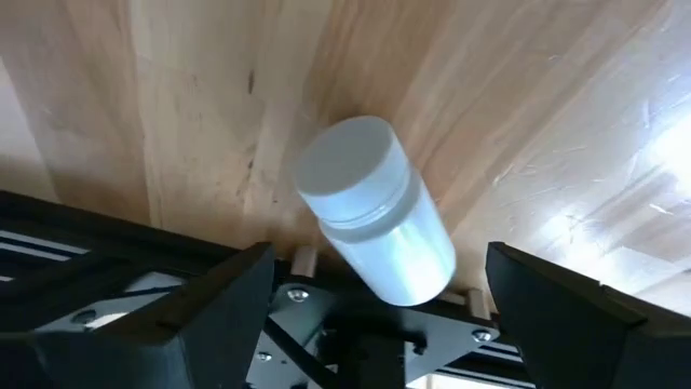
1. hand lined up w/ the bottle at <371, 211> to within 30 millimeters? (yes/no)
Yes.
